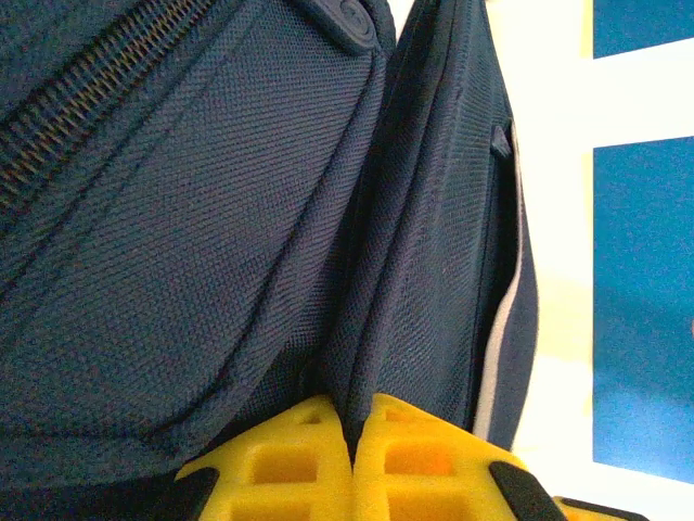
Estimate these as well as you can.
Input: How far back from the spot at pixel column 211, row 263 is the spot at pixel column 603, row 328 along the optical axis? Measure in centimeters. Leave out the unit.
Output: 49.2
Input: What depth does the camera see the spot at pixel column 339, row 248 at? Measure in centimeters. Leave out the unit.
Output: 9.1
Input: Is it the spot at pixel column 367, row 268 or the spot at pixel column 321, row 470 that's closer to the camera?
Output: spot at pixel column 321, row 470
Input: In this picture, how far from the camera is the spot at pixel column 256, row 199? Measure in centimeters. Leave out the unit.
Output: 7.6
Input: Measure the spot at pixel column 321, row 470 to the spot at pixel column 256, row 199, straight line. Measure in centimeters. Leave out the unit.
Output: 4.6
